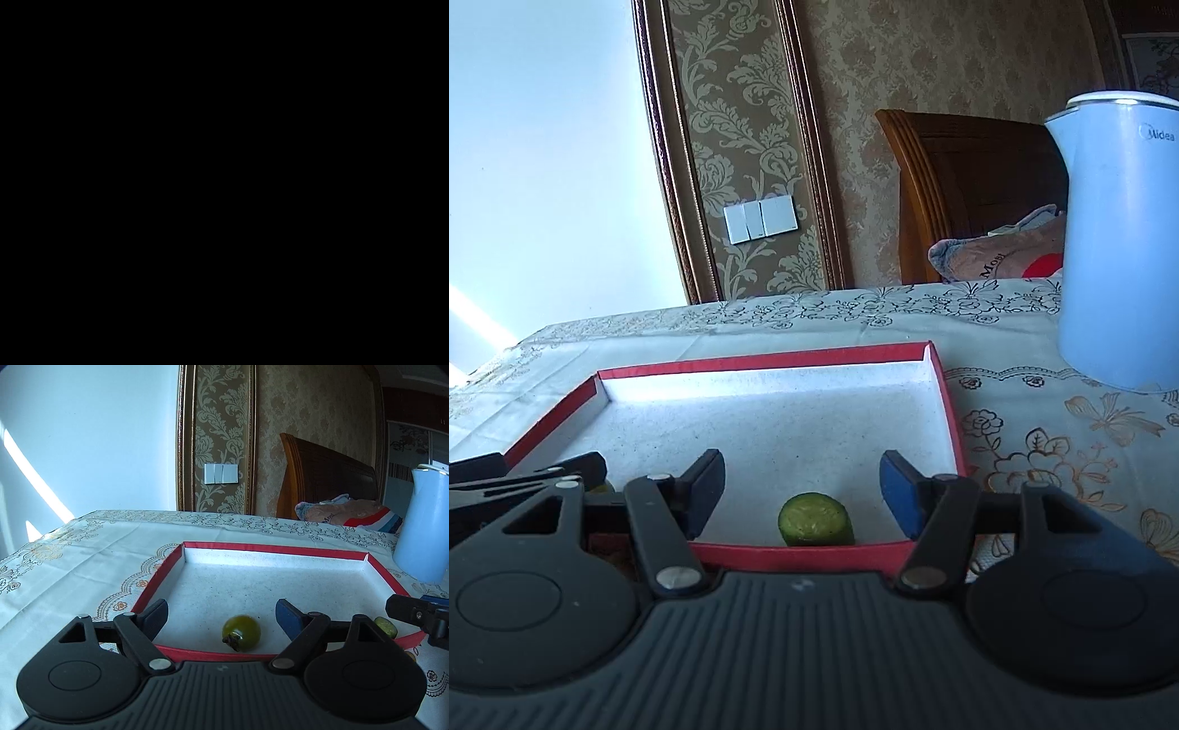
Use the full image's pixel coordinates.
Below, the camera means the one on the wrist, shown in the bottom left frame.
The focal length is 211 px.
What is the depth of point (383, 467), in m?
2.16
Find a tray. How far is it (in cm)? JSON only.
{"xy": [280, 549], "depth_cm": 31.1}
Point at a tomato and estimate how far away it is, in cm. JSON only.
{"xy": [241, 633], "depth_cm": 16.7}
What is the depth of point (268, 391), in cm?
89.6
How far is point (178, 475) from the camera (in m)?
0.79
